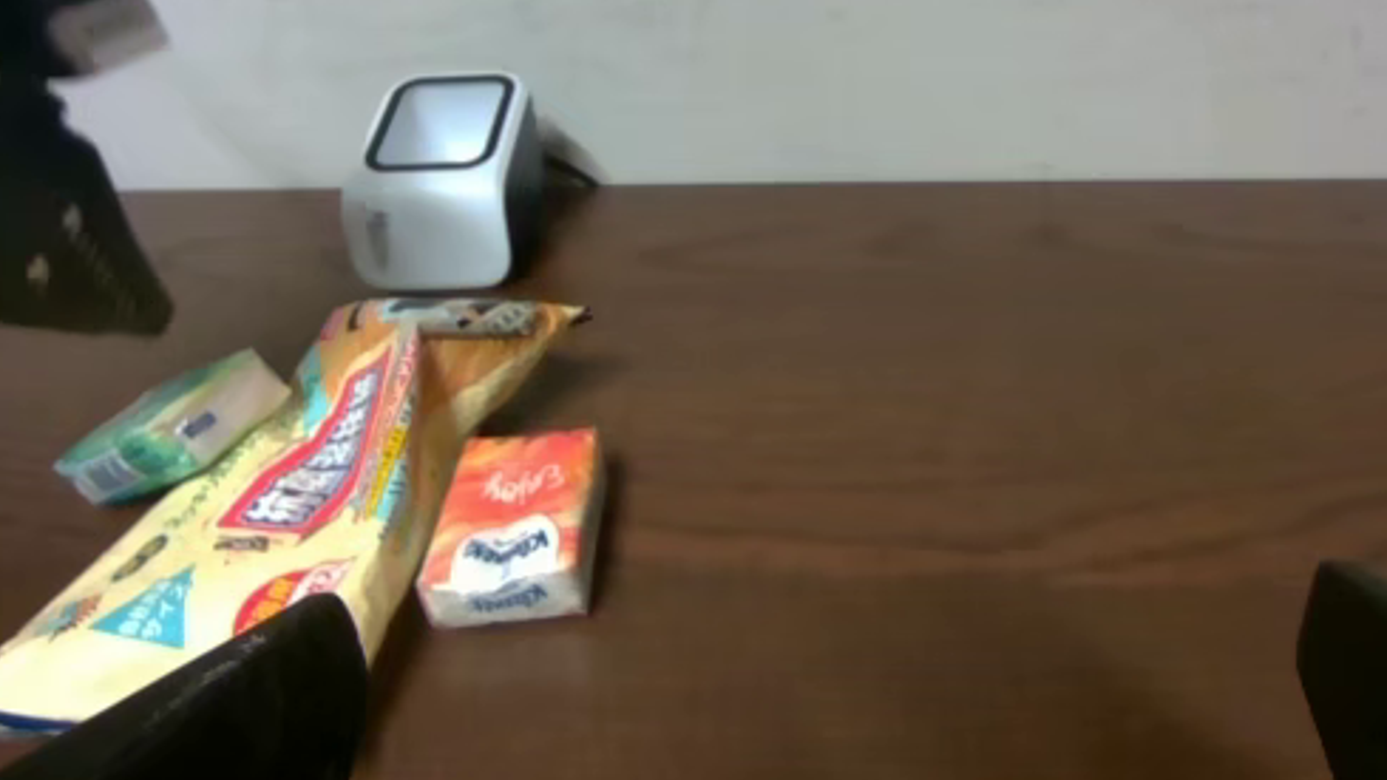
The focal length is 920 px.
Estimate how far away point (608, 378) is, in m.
0.424
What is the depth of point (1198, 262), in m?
0.497
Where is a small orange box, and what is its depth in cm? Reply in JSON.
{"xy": [509, 565], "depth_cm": 29.0}
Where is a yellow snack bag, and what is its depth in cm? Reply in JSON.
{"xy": [299, 520], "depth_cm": 30.2}
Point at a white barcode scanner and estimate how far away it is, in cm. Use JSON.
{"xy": [443, 191], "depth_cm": 47.4}
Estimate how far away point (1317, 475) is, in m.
0.348
